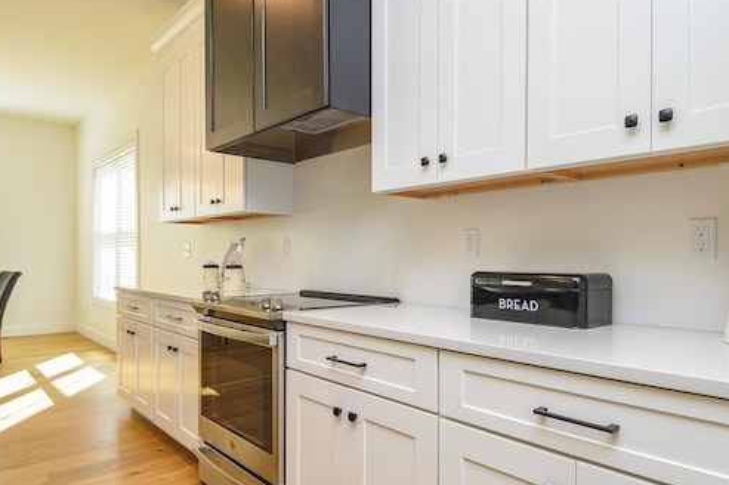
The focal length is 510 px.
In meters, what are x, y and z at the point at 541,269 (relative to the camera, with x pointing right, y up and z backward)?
(0.62, -0.10, -1.77)

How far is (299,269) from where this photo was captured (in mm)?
2943

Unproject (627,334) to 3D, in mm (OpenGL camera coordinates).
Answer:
(705, -249, -1364)

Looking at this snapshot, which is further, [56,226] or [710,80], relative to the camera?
[56,226]

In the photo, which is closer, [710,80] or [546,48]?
[710,80]

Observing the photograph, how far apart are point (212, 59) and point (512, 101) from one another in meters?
1.80

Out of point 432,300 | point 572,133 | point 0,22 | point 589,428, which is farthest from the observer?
point 0,22

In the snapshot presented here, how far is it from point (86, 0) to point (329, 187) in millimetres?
2360

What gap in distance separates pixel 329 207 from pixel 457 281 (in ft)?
3.09

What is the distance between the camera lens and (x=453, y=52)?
166cm

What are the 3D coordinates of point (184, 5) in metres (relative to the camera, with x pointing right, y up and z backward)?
(-1.22, 1.60, -3.52)

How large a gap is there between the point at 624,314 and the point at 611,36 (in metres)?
0.80

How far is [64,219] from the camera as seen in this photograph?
6910 mm

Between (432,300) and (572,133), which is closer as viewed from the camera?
(572,133)

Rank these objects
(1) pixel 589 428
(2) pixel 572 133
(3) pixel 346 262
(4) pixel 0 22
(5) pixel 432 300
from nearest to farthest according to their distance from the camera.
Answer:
1. (1) pixel 589 428
2. (2) pixel 572 133
3. (5) pixel 432 300
4. (3) pixel 346 262
5. (4) pixel 0 22

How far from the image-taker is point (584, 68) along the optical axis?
53.0 inches

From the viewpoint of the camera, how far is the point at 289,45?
82.8 inches

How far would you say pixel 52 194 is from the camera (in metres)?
6.83

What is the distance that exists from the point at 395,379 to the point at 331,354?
1.00 ft

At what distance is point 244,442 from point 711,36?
2031 millimetres

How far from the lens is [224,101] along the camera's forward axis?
2.58m

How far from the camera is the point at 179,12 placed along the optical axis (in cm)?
330

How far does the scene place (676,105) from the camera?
1.19 m
